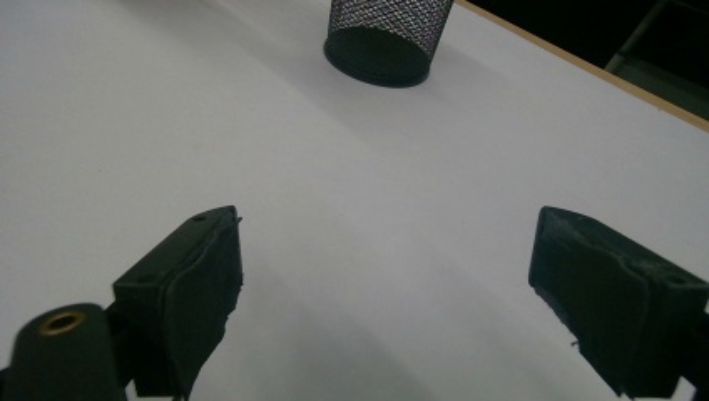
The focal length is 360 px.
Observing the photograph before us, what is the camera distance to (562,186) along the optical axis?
0.216 metres

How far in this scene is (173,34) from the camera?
0.822 feet

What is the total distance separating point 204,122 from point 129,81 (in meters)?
0.056

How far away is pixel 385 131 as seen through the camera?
0.220m

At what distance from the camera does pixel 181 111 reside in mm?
197

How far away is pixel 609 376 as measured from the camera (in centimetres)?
7.1

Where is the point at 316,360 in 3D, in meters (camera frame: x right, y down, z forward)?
(-0.012, 0.054, 0.122)

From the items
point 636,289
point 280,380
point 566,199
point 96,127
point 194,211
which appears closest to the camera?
point 636,289

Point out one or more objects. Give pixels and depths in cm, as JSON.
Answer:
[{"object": "cup", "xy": [385, 37], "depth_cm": 23.4}, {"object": "bare white table", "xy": [377, 219], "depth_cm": 17.0}]

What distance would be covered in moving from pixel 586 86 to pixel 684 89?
140.1 centimetres

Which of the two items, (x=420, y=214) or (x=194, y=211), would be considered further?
(x=420, y=214)

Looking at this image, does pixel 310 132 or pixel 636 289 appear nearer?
pixel 636 289

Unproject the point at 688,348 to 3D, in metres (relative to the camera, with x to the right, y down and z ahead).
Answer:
(0.057, 0.025, 0.062)

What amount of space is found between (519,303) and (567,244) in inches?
3.18

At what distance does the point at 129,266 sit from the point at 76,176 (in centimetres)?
5.6

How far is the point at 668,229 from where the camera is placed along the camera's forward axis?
0.677 feet

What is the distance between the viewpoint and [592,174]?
0.231m

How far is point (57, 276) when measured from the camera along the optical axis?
0.409ft
